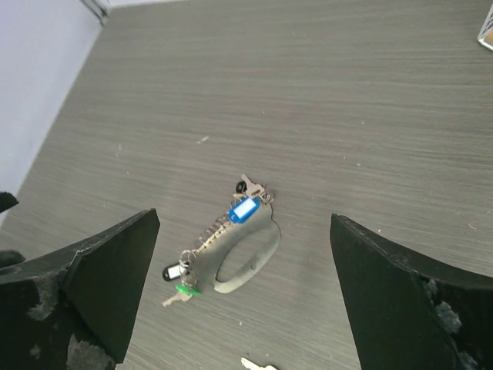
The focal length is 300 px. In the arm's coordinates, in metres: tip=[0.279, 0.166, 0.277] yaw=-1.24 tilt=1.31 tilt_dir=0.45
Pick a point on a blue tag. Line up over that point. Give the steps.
Blue tag: at (245, 208)
Spot straight below the gripper: (327, 278)
Error right in the picture ≈ -0.102 m
Error up in the picture ≈ 0.096 m
Picture right, in the arm's axes = (cos(yaw), sin(yaw)) = (cos(-1.24), sin(-1.24)) = (0.325, -0.946)
Picture up, in the arm's axes = (-sin(yaw), cos(yaw)) = (0.946, 0.325)
Move = error right × picture right + error up × picture up = -0.102 × (0.325, -0.946) + 0.096 × (0.946, 0.325) = (0.058, 0.128) m
New position = tip + move = (0.279, 0.166) + (0.058, 0.128) = (0.337, 0.294) m
Length of the move = √(0.058² + 0.128²) = 0.141 m
Lined up already (within 0.02 m)? 0.141 ≥ 0.02, so no
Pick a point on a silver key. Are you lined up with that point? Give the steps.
Silver key: at (168, 302)
Spot straight below the gripper: (327, 278)
Error right in the picture ≈ -0.229 m
Error up in the picture ≈ -0.026 m
Picture right, in the arm's axes = (cos(yaw), sin(yaw)) = (cos(-1.24), sin(-1.24)) = (0.325, -0.946)
Picture up, in the arm's axes = (-sin(yaw), cos(yaw)) = (0.946, 0.325)
Move = error right × picture right + error up × picture up = -0.229 × (0.325, -0.946) + (-0.026) × (0.946, 0.325) = (-0.099, 0.208) m
New position = tip + move = (0.279, 0.166) + (-0.099, 0.208) = (0.180, 0.374) m
Length of the move = √((-0.099)² + 0.208²) = 0.230 m
Lined up (within 0.02 m)? 0.230 ≥ 0.02, so no
